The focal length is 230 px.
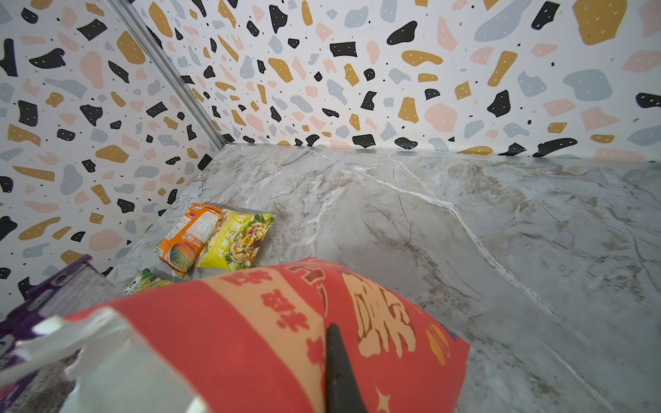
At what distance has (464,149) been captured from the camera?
476 mm

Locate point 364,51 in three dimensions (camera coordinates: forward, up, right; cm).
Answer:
(42.5, 26.3, 7.0)

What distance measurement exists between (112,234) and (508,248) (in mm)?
866

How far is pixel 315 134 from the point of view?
0.62 meters

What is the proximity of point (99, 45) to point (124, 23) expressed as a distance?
80 mm

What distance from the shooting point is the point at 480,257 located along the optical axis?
1.079 ft

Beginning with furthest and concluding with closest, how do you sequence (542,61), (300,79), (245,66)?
(245,66), (300,79), (542,61)

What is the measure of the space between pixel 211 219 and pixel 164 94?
1.369 ft

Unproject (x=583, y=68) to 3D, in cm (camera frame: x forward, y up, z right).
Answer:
(32.0, 17.6, 35.5)

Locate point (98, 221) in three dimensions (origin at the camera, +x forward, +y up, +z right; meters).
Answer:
(0.583, -0.040, -0.571)

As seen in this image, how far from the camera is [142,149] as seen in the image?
2.099 ft

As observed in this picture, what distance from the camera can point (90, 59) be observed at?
0.53 meters

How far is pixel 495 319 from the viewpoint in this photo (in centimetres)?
28.2

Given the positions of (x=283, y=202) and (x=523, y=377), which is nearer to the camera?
(x=523, y=377)

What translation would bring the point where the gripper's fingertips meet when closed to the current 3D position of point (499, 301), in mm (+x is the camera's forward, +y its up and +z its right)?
(198, -64, 220)

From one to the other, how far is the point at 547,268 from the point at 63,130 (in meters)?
0.92

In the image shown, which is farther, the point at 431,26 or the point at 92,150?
the point at 92,150

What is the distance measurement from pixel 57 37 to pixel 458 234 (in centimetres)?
86.4

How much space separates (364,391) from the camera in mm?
83

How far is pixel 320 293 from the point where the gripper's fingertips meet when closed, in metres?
0.02

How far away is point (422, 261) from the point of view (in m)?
0.35

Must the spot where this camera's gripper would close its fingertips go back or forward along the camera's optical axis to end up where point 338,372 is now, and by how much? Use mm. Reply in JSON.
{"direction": "back", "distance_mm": 26}

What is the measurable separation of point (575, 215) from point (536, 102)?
17.4cm

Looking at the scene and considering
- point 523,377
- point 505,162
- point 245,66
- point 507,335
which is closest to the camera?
point 523,377

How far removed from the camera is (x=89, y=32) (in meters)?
0.52

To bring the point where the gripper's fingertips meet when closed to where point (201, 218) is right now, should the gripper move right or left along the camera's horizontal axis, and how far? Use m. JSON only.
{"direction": "left", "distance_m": 0.281}

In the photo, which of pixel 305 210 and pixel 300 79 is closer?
pixel 305 210
